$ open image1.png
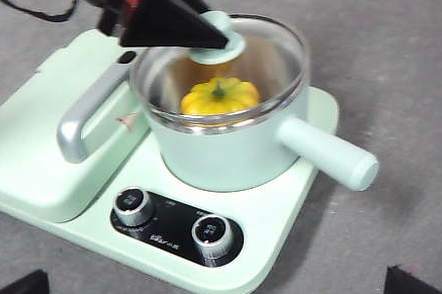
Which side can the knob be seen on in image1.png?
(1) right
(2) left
(2) left
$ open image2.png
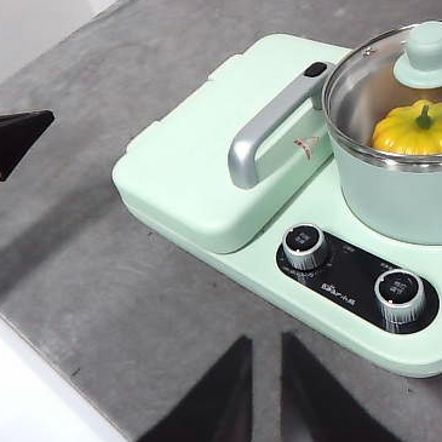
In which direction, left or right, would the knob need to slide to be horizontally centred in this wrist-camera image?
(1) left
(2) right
(1) left
